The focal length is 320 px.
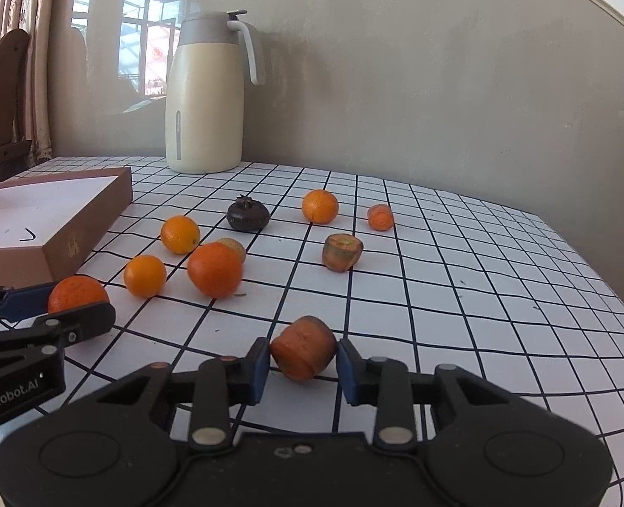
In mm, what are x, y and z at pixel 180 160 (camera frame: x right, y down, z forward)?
(-210, -151, 464)

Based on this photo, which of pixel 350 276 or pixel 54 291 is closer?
pixel 54 291

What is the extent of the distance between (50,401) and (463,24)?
71.8cm

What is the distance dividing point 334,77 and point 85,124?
615mm

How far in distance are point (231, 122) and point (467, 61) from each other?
43.4cm

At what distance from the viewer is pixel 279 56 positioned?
500mm

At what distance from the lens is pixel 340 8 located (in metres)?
0.442

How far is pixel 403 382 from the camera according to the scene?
0.079 m

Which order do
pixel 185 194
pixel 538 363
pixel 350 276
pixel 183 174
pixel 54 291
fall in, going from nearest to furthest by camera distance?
pixel 54 291 < pixel 538 363 < pixel 350 276 < pixel 185 194 < pixel 183 174

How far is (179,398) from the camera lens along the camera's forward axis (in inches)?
3.23

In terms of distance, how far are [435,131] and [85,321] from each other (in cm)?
58.0

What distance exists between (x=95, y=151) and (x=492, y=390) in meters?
0.866

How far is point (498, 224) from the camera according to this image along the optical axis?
0.433 metres

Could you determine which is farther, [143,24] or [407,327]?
[143,24]

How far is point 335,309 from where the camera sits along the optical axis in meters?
0.223

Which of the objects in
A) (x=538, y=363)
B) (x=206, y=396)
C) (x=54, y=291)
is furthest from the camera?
(x=538, y=363)

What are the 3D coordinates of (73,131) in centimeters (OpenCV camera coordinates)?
(-61.9, -33.1, 61.1)

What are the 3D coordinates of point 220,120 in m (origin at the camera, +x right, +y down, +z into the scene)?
(-0.141, -0.209, 0.449)

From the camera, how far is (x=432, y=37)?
0.441 metres

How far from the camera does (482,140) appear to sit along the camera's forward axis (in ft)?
1.674

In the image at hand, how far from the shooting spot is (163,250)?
0.269m

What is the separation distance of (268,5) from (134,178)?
39.7 cm

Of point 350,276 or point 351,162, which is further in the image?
point 351,162
